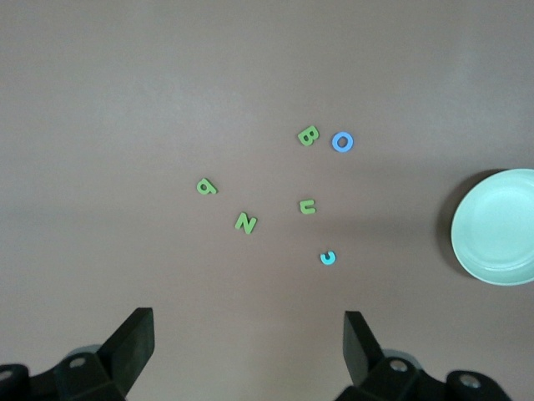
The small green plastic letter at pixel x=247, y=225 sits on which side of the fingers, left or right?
left
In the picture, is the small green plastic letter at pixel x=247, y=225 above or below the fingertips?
above
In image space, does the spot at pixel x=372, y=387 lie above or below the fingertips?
below
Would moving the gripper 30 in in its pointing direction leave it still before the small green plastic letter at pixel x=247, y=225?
no
